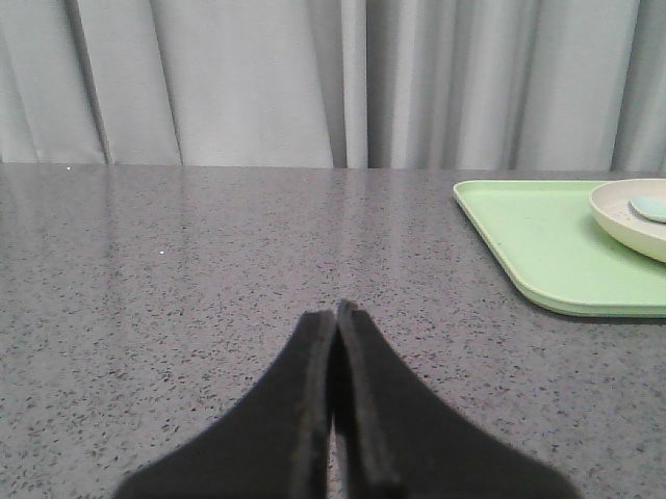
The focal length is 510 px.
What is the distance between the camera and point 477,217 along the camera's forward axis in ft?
1.56

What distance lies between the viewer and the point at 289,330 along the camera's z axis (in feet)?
0.98

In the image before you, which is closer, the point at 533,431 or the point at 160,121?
the point at 533,431

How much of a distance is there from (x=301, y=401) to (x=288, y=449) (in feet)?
0.04

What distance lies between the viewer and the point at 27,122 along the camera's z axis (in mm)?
642

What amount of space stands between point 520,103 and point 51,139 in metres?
0.60

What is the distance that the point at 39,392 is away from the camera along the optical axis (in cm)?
24.7

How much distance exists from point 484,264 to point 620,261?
0.10 metres

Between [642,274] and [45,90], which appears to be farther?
[45,90]

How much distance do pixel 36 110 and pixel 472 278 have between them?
56.3 cm

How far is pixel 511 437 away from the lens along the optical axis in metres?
0.22

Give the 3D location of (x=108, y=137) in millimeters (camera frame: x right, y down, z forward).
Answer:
(-283, -112, 646)

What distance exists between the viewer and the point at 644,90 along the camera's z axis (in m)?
0.62

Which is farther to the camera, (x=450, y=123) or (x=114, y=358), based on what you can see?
(x=450, y=123)

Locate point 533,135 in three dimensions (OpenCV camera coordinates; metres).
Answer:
(0.258, -0.118, 0.665)

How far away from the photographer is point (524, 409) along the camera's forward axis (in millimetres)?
237

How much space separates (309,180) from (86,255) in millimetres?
272

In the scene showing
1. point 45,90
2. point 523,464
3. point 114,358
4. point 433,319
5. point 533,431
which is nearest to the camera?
point 523,464

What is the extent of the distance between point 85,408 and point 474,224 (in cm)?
32.4

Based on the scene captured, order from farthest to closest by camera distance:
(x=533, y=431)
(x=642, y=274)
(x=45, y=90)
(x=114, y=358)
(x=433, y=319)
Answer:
(x=45, y=90) > (x=642, y=274) > (x=433, y=319) > (x=114, y=358) > (x=533, y=431)

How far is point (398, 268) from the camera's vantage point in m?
0.38

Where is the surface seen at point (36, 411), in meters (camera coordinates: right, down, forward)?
(-0.136, 0.084, 0.235)

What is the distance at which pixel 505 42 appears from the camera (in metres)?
0.60
